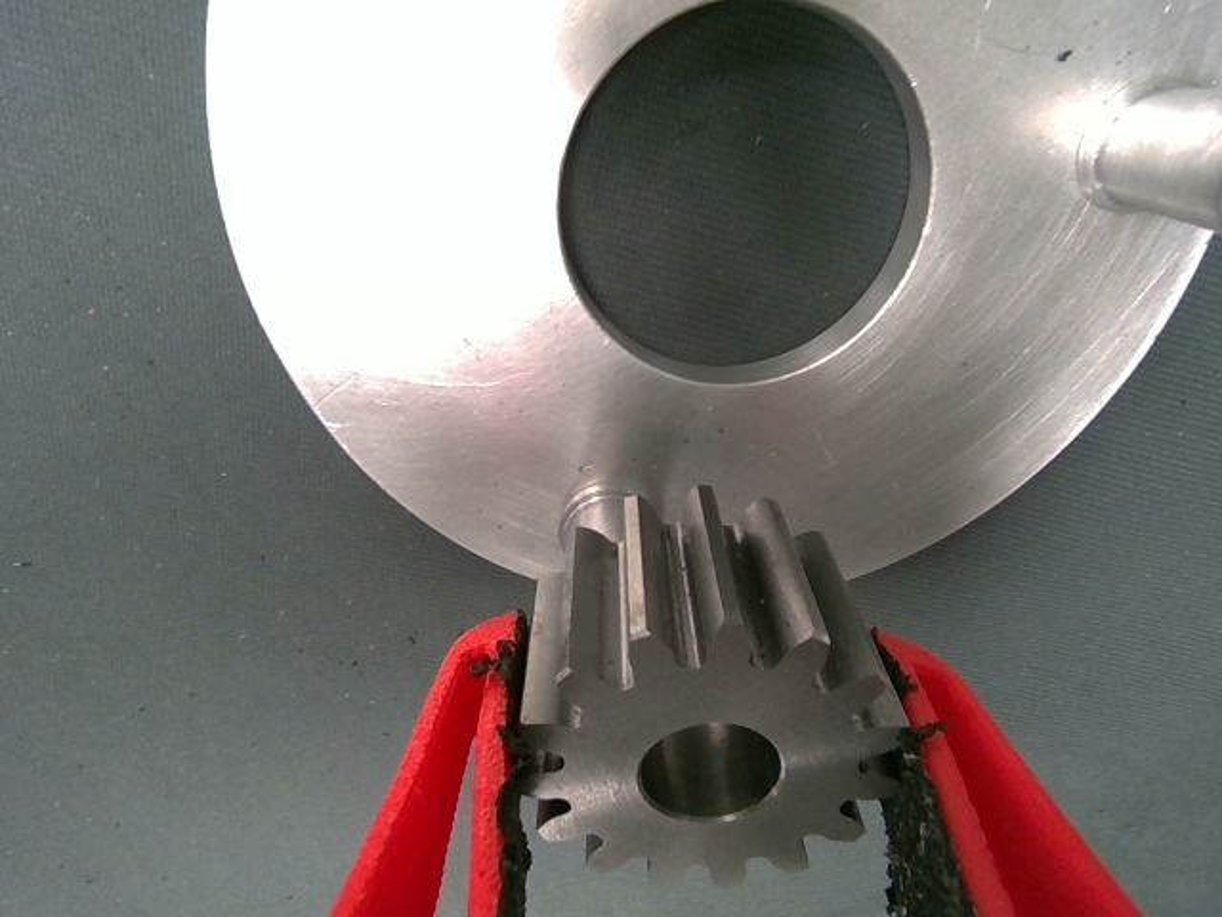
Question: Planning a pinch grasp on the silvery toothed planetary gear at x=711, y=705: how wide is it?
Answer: ~0.04 meters

